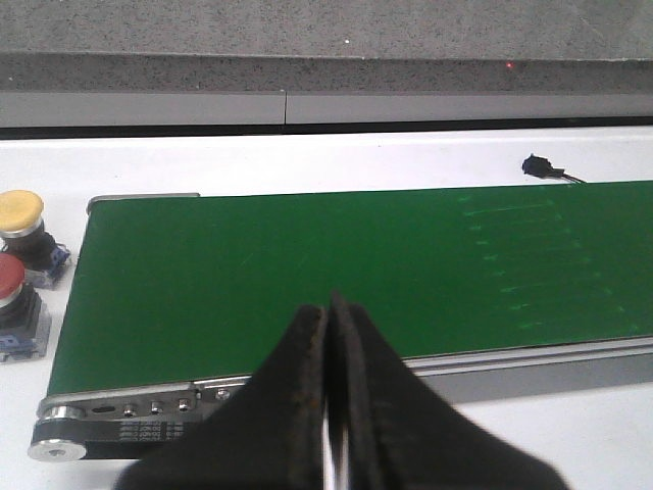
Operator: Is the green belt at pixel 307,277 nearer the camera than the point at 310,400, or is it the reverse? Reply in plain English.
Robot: The point at 310,400 is the nearer one.
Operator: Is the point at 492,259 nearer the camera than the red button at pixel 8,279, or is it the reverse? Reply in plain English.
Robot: The red button at pixel 8,279 is the nearer one.
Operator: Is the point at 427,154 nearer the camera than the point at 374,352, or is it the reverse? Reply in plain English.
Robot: The point at 374,352 is the nearer one.
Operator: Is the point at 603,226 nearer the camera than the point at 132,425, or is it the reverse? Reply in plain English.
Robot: The point at 132,425 is the nearer one.
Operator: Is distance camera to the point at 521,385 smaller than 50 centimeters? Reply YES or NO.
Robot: YES
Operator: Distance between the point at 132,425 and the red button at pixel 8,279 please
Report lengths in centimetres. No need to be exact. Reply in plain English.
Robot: Roughly 12 centimeters.
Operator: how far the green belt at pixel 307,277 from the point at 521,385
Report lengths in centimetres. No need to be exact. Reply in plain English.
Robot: Around 17 centimeters.
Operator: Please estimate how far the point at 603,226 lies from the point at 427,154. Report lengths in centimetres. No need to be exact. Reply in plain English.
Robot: Roughly 21 centimeters.
